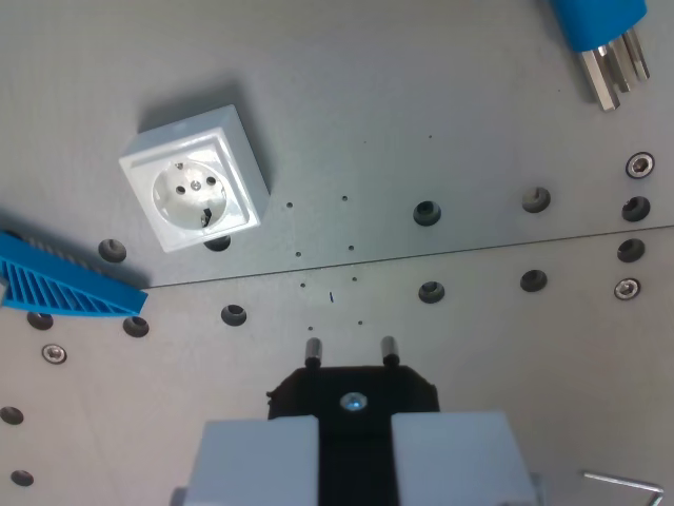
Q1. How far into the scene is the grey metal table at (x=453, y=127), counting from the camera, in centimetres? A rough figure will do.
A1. about 39 cm

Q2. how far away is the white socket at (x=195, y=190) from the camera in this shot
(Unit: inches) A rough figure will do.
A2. about 15 in

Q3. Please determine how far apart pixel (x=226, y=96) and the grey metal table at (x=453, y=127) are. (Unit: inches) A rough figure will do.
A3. about 6 in

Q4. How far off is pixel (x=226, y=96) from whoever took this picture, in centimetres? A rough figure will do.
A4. about 38 cm

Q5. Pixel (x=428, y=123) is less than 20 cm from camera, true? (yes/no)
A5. no

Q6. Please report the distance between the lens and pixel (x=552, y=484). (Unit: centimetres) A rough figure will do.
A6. about 54 cm

